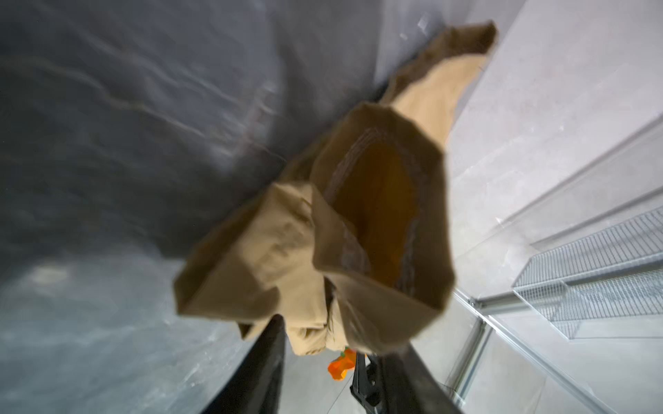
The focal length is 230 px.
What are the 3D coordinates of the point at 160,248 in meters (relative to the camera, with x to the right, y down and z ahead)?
(-0.048, 0.013, 0.065)

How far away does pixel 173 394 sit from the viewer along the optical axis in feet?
0.427

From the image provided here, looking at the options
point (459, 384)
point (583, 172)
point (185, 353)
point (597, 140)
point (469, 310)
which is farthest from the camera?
point (469, 310)

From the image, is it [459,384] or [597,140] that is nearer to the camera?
[597,140]

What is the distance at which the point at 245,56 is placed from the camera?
2.06 inches

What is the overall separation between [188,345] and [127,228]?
3.33 inches

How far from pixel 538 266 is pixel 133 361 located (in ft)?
2.205

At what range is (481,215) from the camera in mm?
596

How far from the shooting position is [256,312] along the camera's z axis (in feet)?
0.282

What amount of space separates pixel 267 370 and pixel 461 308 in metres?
1.054

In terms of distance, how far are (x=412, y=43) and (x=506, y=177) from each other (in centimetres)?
49.8

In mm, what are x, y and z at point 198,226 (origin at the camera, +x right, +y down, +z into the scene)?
(-41, 8, 71)

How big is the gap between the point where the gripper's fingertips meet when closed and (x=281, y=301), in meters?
0.023

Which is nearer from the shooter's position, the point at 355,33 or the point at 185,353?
the point at 355,33

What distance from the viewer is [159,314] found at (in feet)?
0.264

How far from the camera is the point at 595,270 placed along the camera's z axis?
0.476 m

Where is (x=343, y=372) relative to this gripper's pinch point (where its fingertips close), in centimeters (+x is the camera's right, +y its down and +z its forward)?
(3.1, 35.1, 47.6)

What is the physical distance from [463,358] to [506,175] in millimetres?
690

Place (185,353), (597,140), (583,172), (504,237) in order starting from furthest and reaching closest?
1. (504,237)
2. (583,172)
3. (597,140)
4. (185,353)

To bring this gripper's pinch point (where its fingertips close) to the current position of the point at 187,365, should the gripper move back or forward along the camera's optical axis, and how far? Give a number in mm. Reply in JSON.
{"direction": "forward", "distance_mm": 30}

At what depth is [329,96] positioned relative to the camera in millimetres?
85

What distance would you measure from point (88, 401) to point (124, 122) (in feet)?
0.312

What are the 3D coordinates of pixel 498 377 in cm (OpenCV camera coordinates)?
(58.1, 58.5, 80.6)

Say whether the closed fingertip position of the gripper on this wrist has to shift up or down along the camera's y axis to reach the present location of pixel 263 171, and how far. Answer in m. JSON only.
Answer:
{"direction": "up", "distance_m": 0.059}

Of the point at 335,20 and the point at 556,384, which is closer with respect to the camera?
the point at 335,20

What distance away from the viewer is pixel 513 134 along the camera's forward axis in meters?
0.422

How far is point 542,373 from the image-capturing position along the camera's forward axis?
0.810 m
